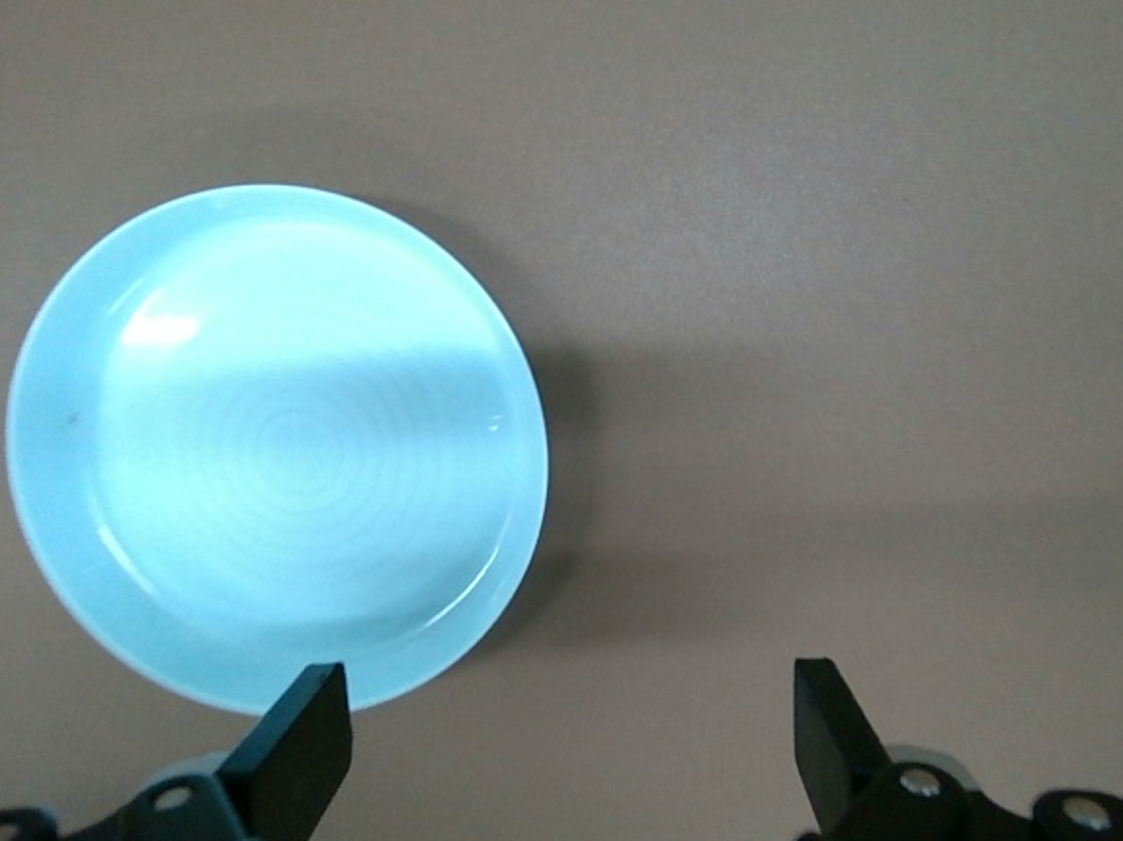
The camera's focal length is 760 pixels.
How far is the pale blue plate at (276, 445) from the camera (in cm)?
26.7
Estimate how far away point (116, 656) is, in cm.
28.7
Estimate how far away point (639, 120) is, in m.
0.261
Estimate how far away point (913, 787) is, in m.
0.102
